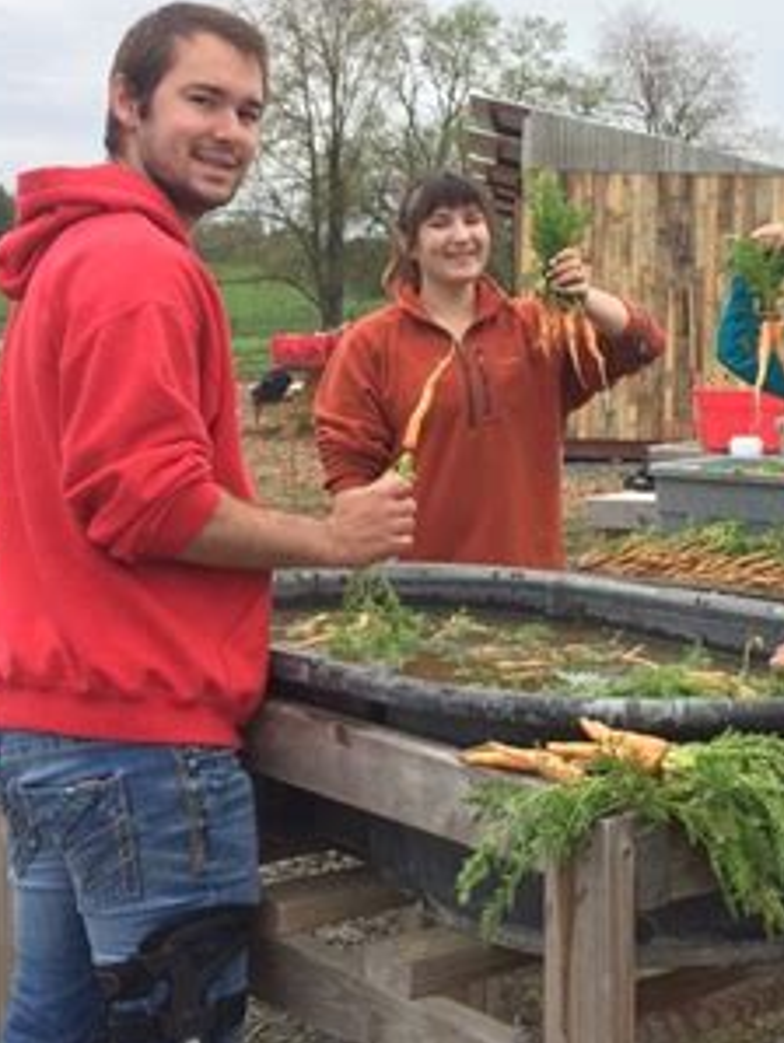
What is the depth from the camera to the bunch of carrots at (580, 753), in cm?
212.7
